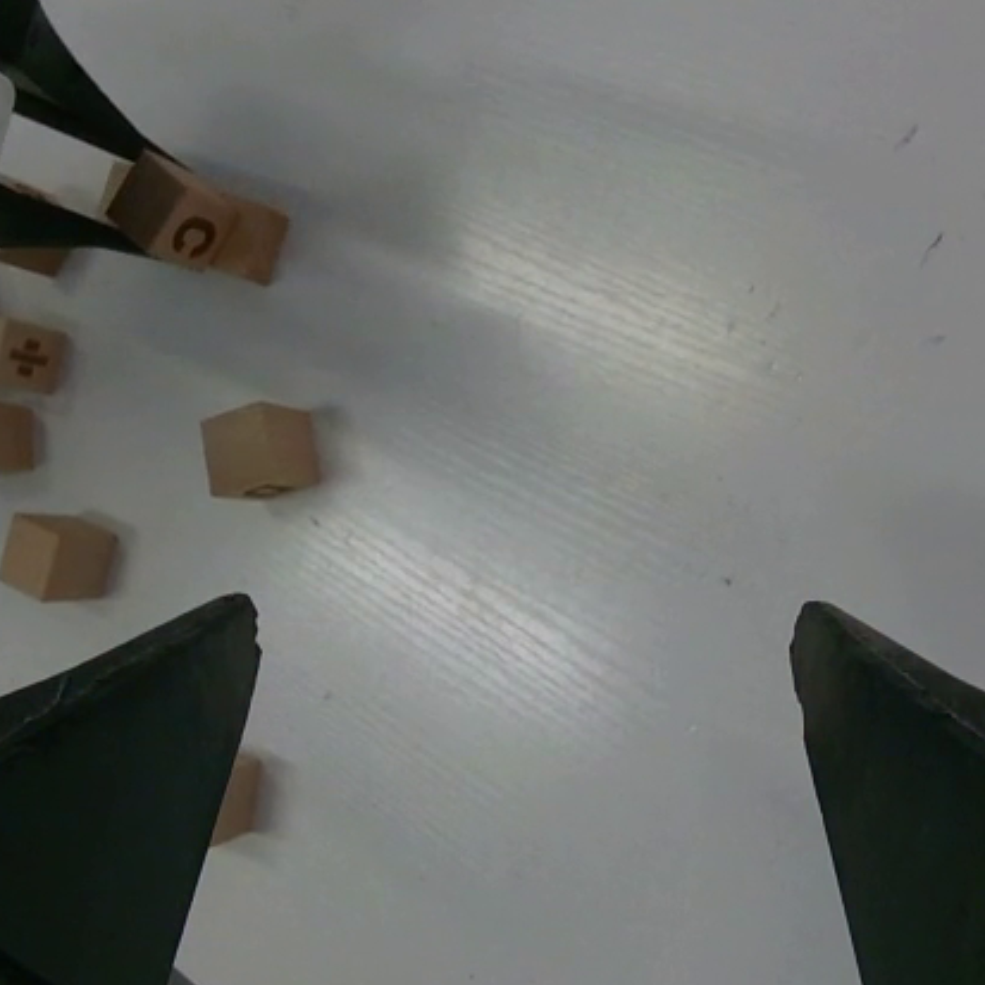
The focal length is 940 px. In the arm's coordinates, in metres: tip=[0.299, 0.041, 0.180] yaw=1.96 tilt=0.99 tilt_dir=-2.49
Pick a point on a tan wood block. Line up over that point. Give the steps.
Tan wood block: at (168, 211)
Where the gripper would land: (737, 593)
Error right in the image: about -0.199 m
Error up in the image: about 0.139 m
Image right, in the arm's axes = (cos(yaw), sin(yaw)) = (cos(1.96), sin(1.96)) = (-0.379, 0.925)
Image up, in the arm's axes = (-sin(yaw), cos(yaw)) = (-0.925, -0.379)
Move = error right * image right + error up * image up = -0.199 * (-0.379, 0.925) + 0.139 * (-0.925, -0.379) = (-0.053, -0.237) m
New position = tip + move = (0.299, 0.041) + (-0.053, -0.237) = (0.246, -0.196) m
Length of the move = sqrt((-0.053)^2 + (-0.237)^2) = 0.243 m
Lined up to begin with (within 0.02 m)? 0.243 >= 0.02, so no
